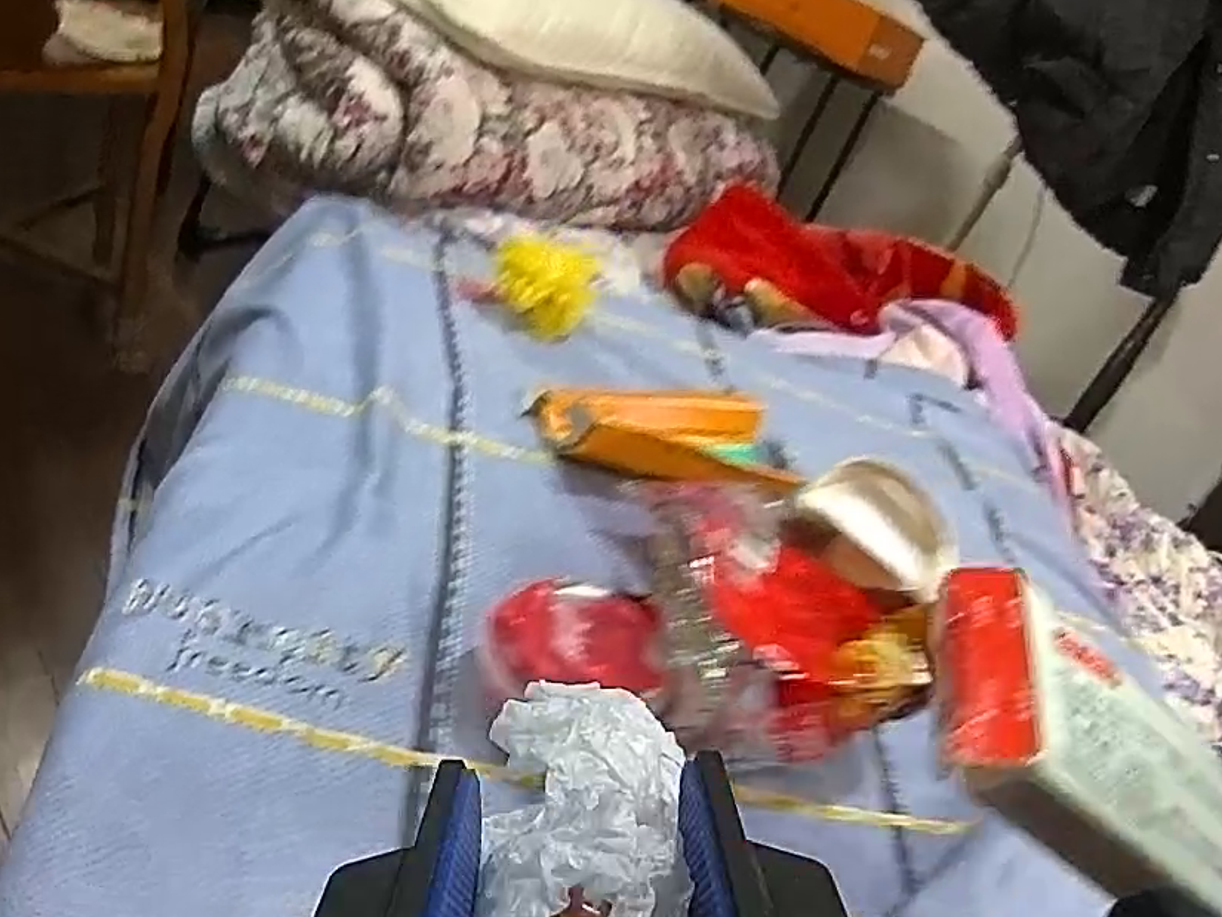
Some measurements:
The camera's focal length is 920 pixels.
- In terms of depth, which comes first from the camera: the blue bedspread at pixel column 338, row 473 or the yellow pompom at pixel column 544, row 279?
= blue bedspread
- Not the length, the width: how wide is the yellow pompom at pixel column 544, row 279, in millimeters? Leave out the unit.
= 50
